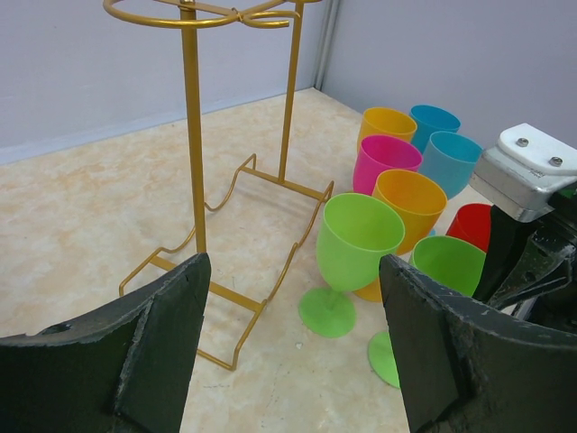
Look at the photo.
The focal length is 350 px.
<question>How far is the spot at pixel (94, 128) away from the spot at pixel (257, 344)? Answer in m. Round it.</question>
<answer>0.55m.</answer>
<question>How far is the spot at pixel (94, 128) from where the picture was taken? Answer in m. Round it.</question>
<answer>0.68m.</answer>
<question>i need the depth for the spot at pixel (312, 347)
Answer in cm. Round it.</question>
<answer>42cm.</answer>
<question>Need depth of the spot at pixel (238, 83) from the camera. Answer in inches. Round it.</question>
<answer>34in.</answer>
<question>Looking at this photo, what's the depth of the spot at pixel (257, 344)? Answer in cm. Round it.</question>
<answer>41cm.</answer>
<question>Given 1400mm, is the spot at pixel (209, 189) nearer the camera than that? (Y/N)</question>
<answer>Y.</answer>
